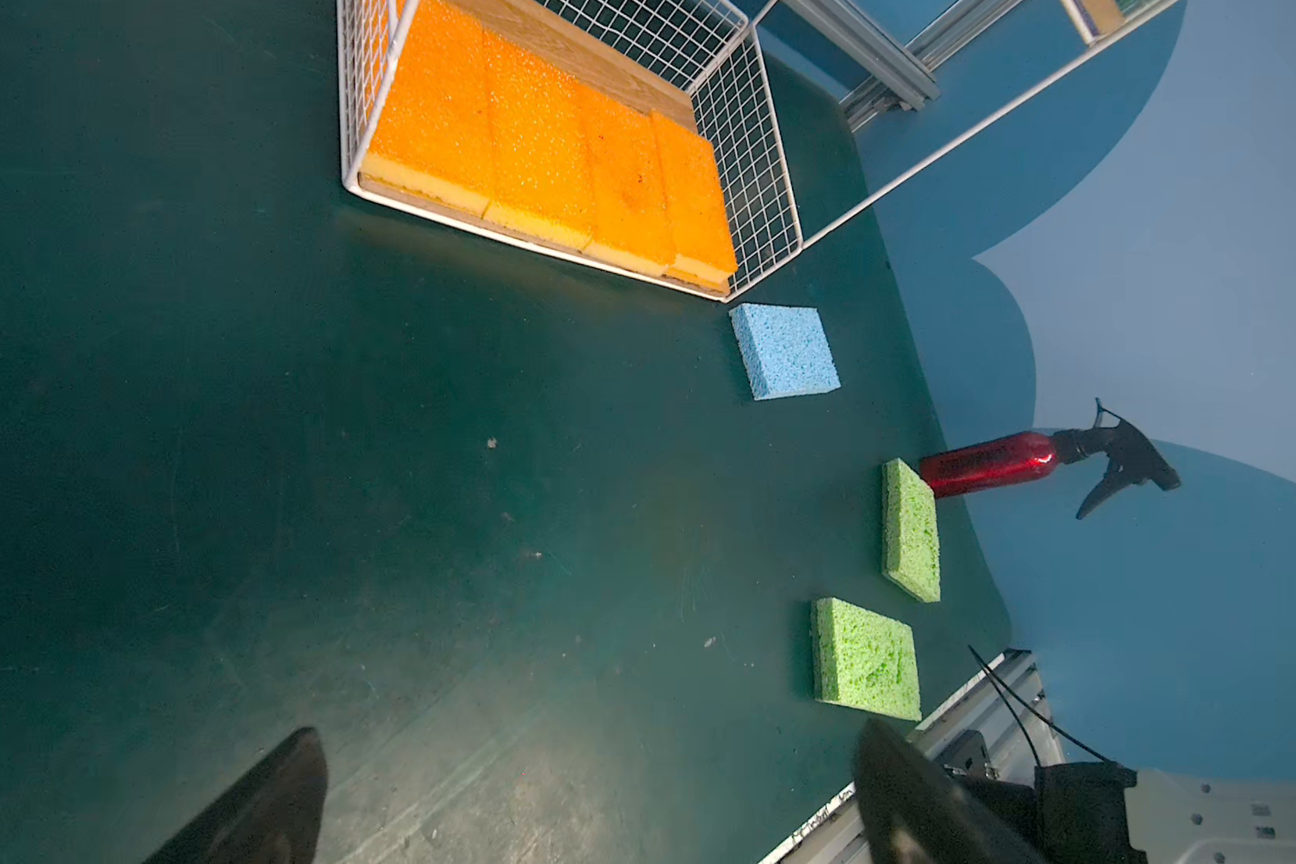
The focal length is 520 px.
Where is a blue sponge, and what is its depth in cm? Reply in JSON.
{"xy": [780, 334], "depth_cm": 46.6}
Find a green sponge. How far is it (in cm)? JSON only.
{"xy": [863, 644], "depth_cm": 41.1}
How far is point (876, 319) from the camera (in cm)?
63.7
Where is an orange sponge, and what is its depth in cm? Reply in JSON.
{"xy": [540, 188], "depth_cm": 31.0}
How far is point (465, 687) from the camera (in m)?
0.249
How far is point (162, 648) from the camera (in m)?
0.191
